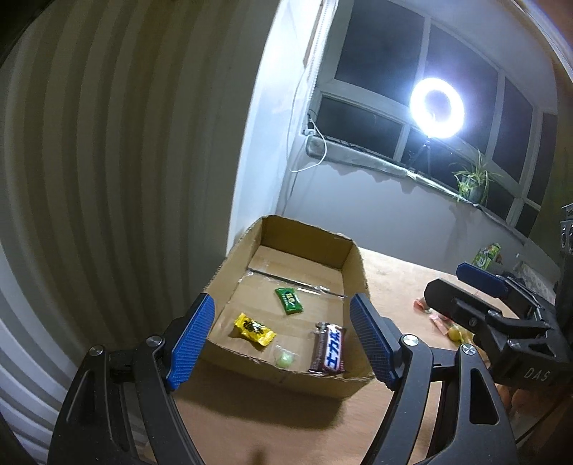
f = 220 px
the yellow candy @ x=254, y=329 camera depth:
22.3 centimetres
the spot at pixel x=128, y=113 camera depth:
16.1 centimetres
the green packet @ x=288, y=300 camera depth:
28.4 centimetres
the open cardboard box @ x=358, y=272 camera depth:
30.1 centimetres
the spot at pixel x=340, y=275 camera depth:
36.8 centimetres
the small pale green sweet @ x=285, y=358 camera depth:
20.1 centimetres
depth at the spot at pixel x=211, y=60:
14.7 centimetres
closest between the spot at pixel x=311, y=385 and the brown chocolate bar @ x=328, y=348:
The spot at pixel x=311, y=385
